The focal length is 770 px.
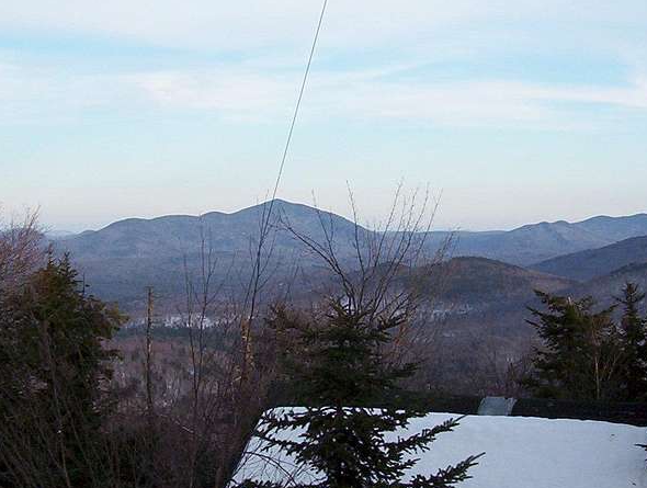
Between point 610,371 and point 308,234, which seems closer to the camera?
point 308,234

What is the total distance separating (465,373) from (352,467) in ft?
127

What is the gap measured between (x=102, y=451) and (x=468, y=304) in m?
64.6

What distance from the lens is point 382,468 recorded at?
7.78 meters

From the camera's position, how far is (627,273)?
67.6m

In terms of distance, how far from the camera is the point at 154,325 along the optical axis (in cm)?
816

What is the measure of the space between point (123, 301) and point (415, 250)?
36970 millimetres

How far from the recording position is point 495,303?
7544cm

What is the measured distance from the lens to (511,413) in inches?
647

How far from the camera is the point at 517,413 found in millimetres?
16450

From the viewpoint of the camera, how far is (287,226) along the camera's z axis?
953 centimetres

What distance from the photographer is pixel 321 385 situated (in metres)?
7.88

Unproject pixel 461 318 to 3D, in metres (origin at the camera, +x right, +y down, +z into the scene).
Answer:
(12.16, 6.59, 67.33)

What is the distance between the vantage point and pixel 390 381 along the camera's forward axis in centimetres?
806

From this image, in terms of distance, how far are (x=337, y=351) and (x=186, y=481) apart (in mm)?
2158

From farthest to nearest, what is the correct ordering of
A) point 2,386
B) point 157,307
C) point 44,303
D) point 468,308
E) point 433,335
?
point 468,308 > point 433,335 > point 44,303 > point 2,386 > point 157,307

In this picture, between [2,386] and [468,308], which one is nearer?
[2,386]

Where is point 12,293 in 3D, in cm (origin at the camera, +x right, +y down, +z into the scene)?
(-624, 101, 1610)

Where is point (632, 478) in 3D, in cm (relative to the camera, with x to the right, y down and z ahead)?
(492, 374, 1192)

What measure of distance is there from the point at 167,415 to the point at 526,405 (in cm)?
1098

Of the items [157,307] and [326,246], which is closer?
[157,307]

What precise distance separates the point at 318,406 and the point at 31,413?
160 inches

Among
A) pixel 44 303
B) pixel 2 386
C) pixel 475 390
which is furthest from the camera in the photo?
pixel 475 390
